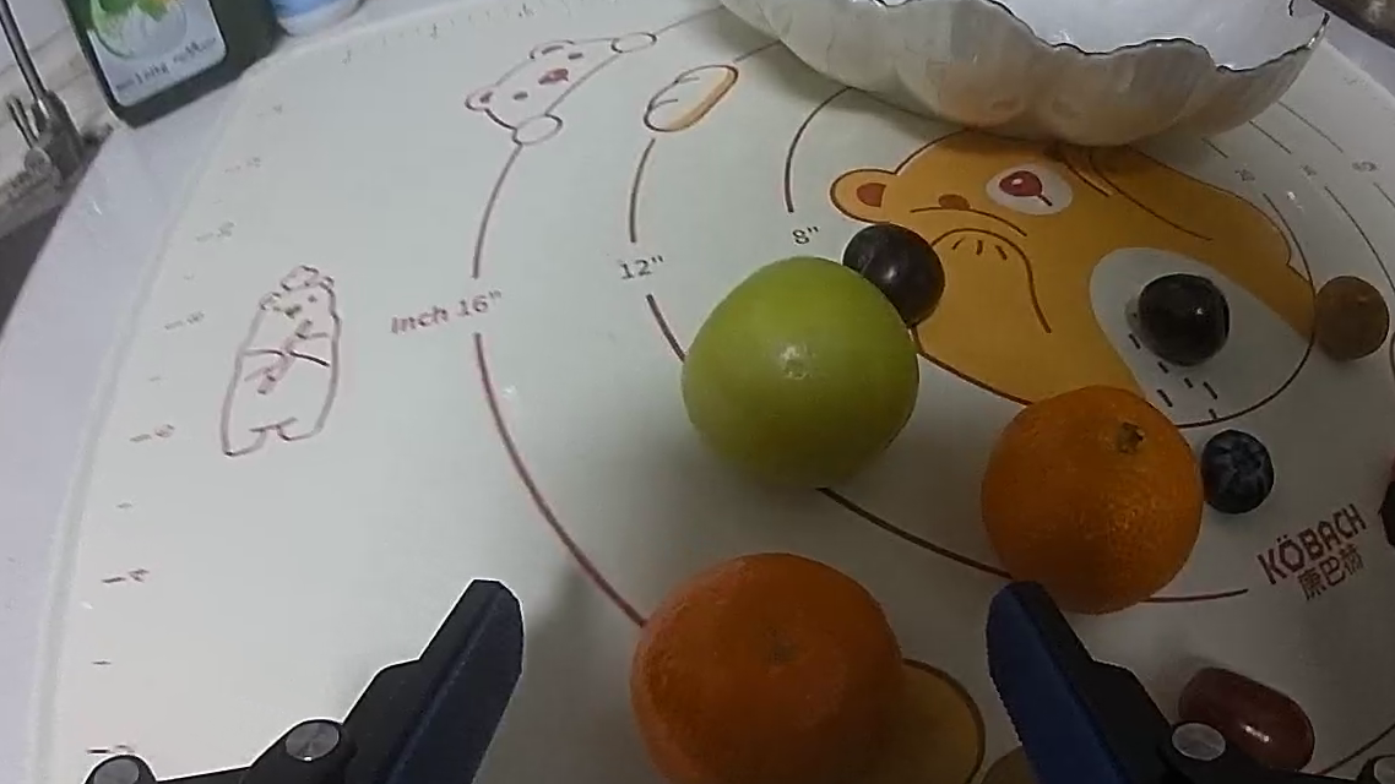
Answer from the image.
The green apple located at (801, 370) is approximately 0.04 meters in width.
